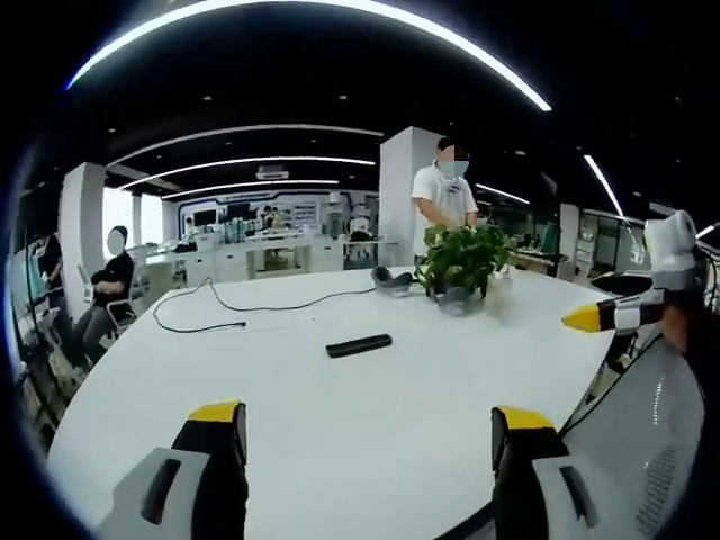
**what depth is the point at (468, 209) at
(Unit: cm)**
159.6 centimeters

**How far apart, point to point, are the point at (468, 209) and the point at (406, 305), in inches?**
47.5 inches

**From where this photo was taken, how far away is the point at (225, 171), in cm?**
380.0 centimeters

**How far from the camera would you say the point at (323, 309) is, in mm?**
719 millimeters

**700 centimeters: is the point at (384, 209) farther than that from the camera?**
no

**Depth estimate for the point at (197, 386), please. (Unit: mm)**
324 millimeters

